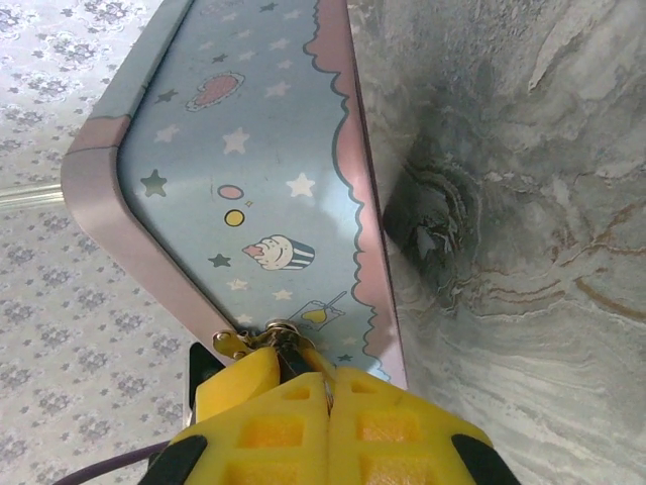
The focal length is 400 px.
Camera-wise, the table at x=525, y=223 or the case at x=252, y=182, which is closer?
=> the case
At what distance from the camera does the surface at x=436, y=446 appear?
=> 6.0 cm
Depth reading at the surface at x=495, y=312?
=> 16.2 cm
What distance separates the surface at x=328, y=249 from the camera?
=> 11.0 cm
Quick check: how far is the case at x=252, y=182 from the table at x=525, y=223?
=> 9.5 cm
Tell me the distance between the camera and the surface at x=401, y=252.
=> 25.6 cm
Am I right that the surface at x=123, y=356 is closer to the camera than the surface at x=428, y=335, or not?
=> no
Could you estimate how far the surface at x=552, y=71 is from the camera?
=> 11.1 cm
